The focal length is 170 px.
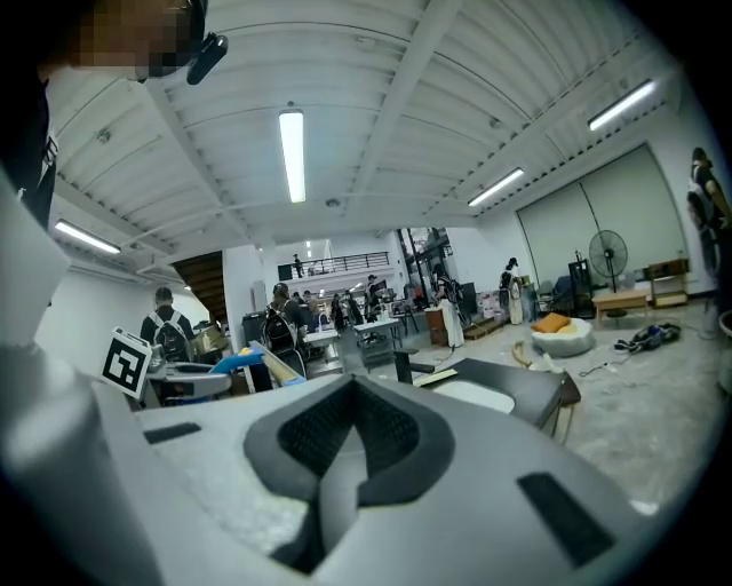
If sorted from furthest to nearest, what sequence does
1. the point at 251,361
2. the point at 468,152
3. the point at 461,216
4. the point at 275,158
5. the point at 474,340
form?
the point at 461,216 → the point at 474,340 → the point at 468,152 → the point at 275,158 → the point at 251,361

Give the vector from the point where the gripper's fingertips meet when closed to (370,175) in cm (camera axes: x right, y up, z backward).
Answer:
(17.3, 154.6, -184.5)

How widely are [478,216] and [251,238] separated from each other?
18.566ft

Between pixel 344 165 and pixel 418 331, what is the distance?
3.400m

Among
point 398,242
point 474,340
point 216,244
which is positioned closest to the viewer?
point 216,244

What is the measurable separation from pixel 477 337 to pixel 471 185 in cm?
292.9

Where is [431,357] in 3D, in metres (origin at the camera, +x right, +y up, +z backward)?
(1.286, -1.117, -2.731)

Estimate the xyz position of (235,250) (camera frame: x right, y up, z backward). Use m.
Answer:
(-2.573, 0.904, -3.157)

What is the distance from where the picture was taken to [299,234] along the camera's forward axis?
301.5 cm

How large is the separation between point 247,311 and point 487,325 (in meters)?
5.271

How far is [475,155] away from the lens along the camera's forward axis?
1835 mm

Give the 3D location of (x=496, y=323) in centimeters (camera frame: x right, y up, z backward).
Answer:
(316.5, -69.1, -325.0)

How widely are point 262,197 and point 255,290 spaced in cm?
241.5

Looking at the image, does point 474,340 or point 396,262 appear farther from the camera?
point 396,262

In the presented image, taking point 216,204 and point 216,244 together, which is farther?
point 216,244

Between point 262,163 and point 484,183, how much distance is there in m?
3.690

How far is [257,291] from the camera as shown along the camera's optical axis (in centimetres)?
384.6

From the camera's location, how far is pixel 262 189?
197.6cm

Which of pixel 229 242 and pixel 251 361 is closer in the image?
pixel 251 361

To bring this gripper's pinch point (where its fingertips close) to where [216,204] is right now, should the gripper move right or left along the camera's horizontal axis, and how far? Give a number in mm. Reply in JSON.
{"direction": "left", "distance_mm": 1782}

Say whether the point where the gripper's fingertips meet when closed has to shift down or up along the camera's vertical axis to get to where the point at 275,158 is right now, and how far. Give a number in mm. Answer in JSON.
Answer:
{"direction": "up", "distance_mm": 1572}

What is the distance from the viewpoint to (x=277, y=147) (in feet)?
4.623

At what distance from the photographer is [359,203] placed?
8.455ft

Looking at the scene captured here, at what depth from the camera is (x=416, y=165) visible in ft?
6.793

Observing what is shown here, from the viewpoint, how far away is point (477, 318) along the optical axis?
3684 mm

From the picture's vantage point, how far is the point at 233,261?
306.9 centimetres

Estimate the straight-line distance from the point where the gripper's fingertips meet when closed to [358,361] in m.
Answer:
3.518
